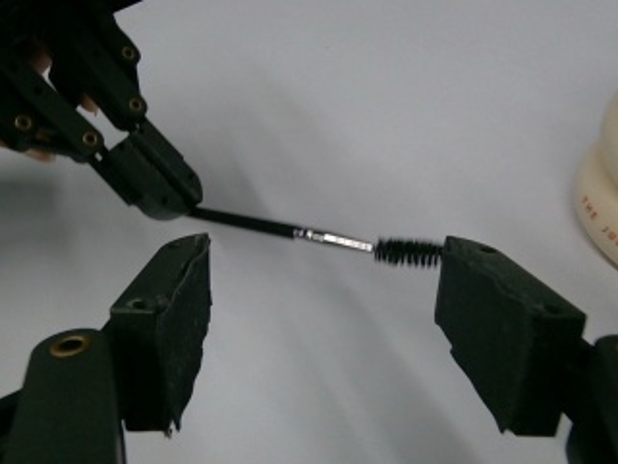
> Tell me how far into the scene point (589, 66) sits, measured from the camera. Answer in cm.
27.3 cm
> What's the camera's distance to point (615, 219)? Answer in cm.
17.6 cm
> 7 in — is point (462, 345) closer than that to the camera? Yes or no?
yes
